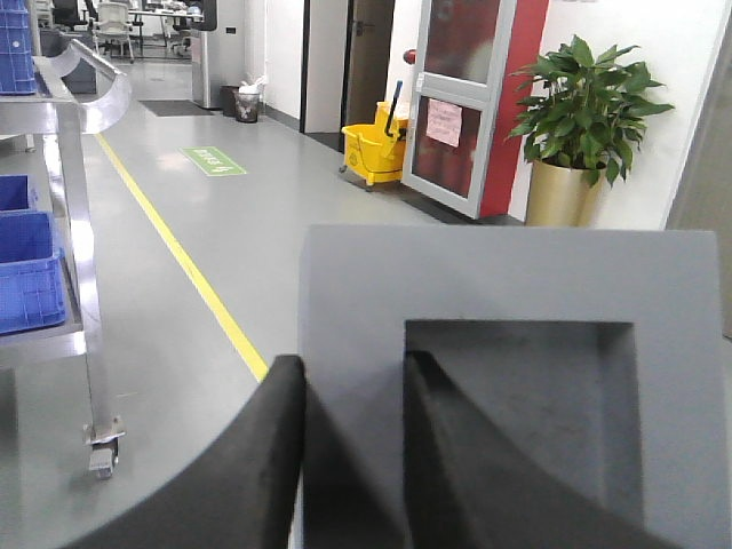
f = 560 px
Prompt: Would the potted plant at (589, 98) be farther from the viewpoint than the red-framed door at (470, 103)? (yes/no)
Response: No.

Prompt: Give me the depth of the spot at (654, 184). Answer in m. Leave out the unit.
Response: 2.340

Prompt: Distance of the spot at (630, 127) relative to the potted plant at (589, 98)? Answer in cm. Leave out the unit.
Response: 21.7

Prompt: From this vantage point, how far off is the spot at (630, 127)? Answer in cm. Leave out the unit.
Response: 229.9

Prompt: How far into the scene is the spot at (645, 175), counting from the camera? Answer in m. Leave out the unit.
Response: 2.366

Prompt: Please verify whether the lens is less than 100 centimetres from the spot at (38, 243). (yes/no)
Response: No.

